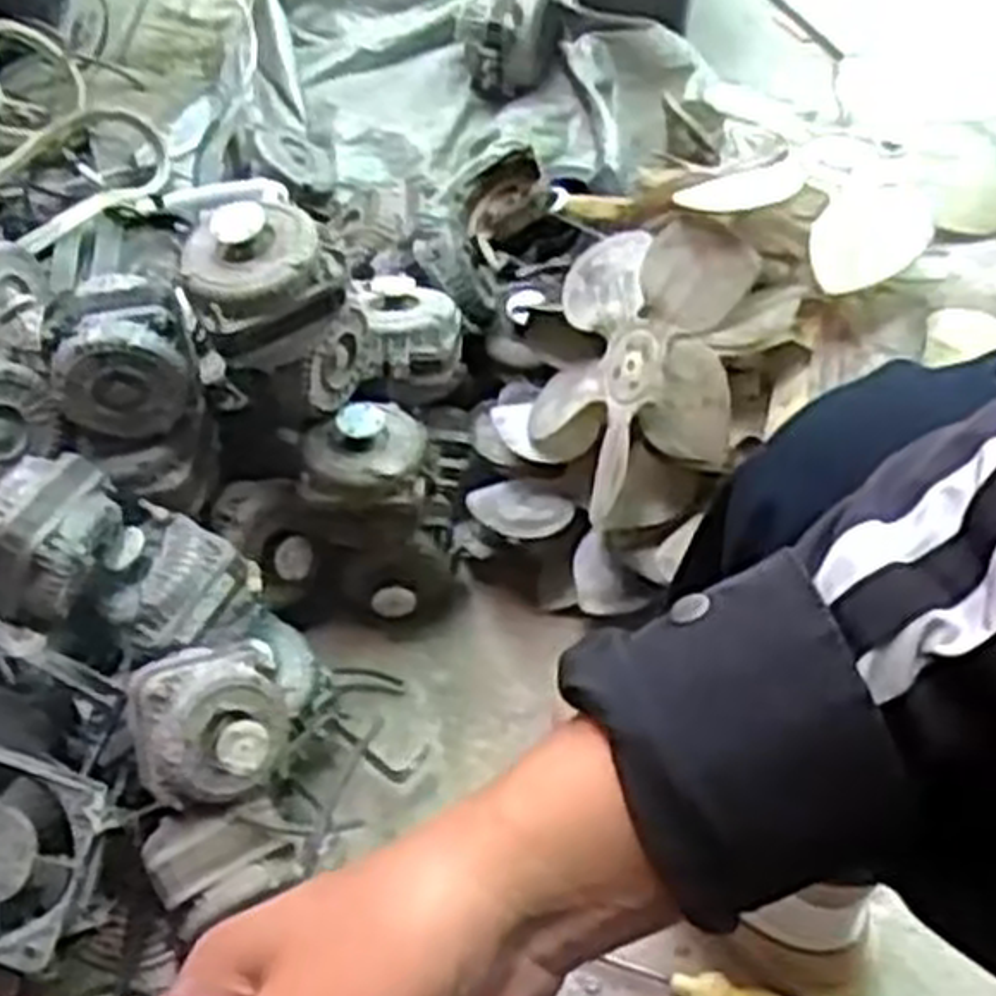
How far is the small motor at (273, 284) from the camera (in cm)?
73.1
